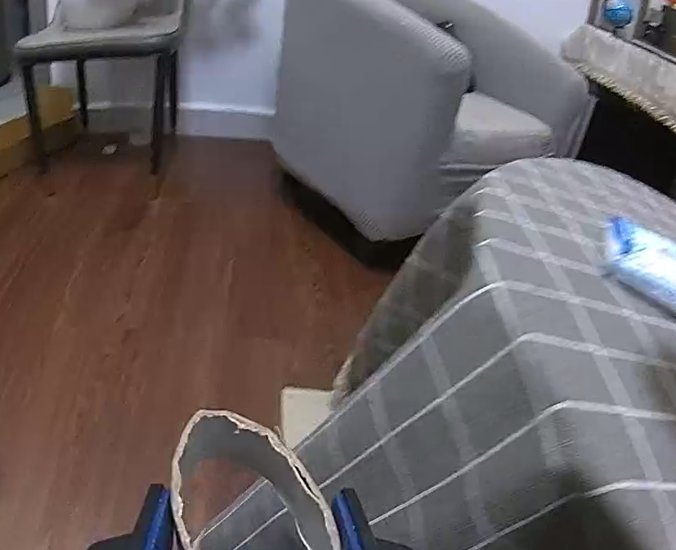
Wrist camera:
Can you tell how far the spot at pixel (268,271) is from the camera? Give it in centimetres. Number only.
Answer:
106.4
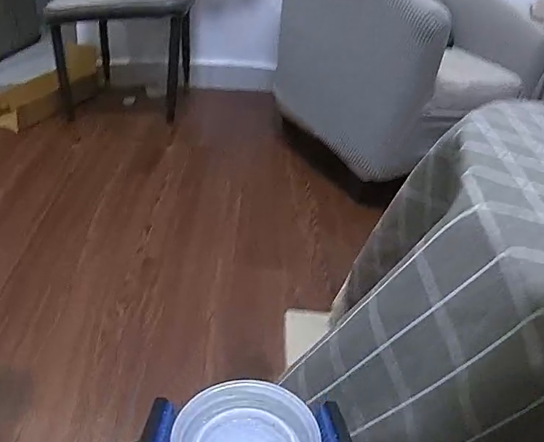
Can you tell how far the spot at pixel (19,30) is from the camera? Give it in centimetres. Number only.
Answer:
209.2
